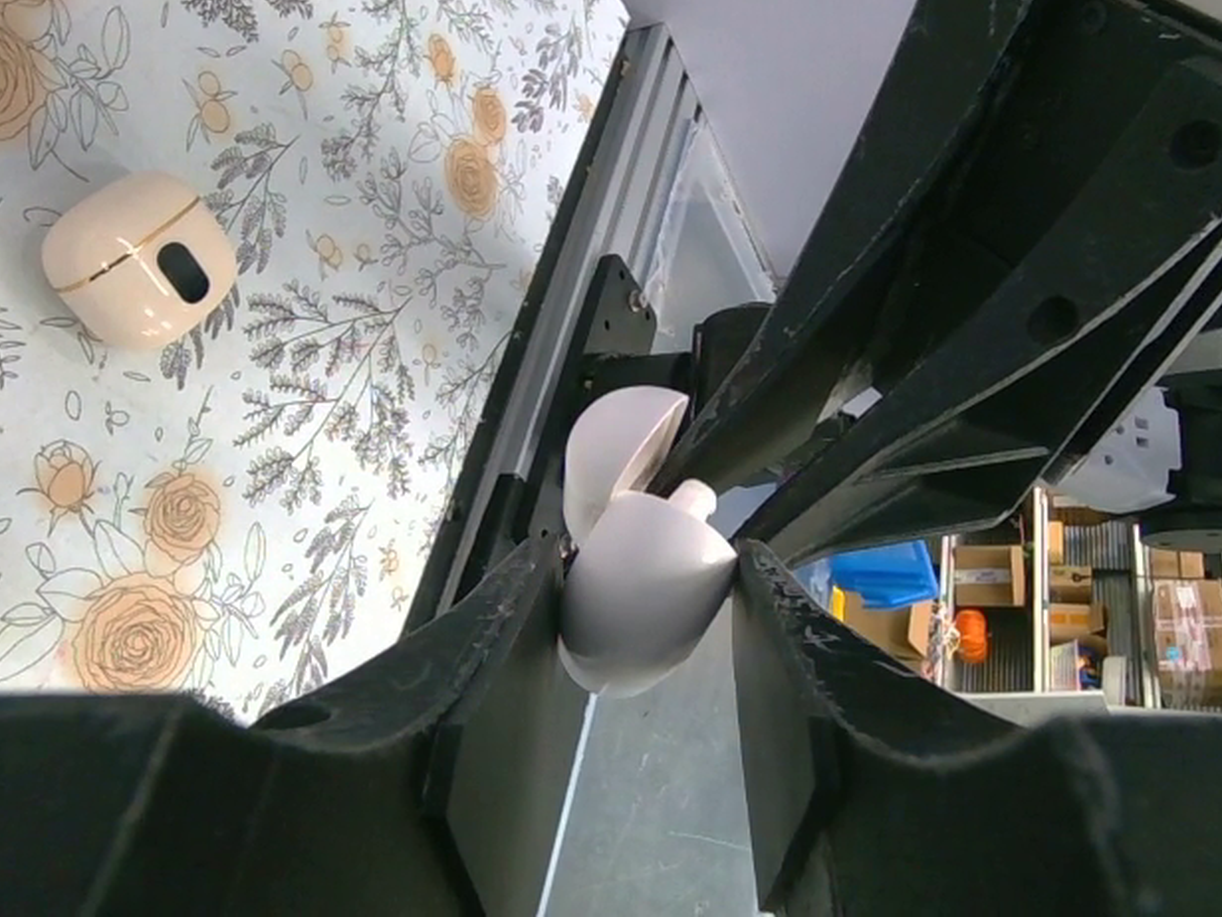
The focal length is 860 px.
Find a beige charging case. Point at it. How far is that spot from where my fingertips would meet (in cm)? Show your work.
Where the fingertips would meet: pixel (642, 557), depth ≈ 14.9 cm
Beige charging case: pixel (139, 253), depth ≈ 24.7 cm
Forward = object depth - fingertip depth = 24.7 - 14.9 = 9.8 cm
Right of the fingertips ≈ -14.8 cm
Down from the fingertips ≈ -7.6 cm
Distance = √(forward² + right² + down²) = √(9.8² + (-14.8)² + (-7.6)²) = 19.3 cm
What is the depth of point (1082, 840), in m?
0.036
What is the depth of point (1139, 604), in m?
3.448
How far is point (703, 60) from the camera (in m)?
0.653
